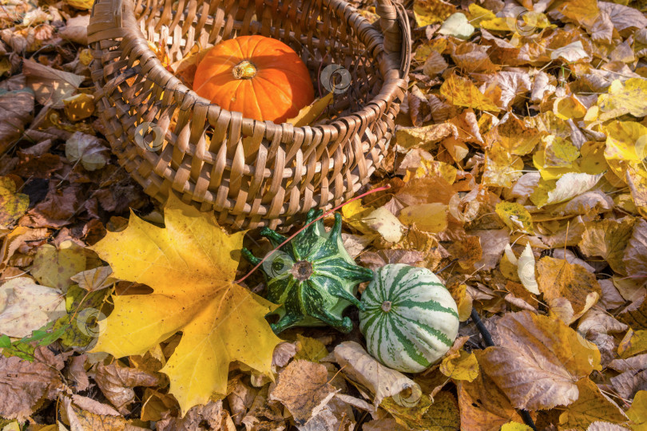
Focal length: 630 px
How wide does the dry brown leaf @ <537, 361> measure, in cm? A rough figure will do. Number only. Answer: 9
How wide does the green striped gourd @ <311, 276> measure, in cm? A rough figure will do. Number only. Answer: 9
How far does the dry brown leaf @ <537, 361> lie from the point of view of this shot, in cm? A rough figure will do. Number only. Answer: 46
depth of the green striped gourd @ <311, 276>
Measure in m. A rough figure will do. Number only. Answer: 0.47
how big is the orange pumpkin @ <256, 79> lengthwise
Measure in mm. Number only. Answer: 107
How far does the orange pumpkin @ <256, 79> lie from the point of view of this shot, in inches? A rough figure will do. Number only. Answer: 22
